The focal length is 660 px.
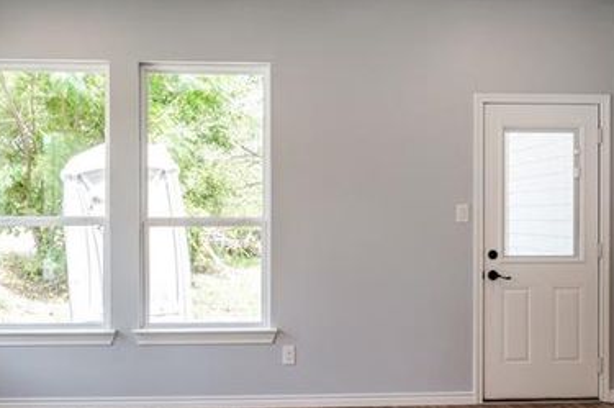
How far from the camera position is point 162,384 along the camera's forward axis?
13.8ft

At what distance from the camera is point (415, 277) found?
438 centimetres

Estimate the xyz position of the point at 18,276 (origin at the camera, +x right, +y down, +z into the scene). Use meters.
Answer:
(-1.88, 0.48, 4.23)

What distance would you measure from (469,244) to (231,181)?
64.1 inches

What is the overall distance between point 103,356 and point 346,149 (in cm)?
207

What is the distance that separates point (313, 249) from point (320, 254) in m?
0.05

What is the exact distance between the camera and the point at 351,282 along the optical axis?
435 cm

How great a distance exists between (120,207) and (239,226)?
0.78m

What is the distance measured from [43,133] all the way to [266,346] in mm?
2004

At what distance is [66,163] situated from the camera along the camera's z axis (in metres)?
4.28

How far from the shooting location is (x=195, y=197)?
436 centimetres

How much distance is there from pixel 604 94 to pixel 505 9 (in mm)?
884

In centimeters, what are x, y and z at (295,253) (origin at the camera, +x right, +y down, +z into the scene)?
(-8, 33, 432)

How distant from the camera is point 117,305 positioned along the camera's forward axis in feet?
13.9

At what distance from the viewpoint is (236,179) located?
4383mm

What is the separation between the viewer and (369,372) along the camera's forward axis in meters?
4.33

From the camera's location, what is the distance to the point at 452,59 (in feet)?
14.6

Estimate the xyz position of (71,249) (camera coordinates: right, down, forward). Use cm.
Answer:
(-154, 31, 426)
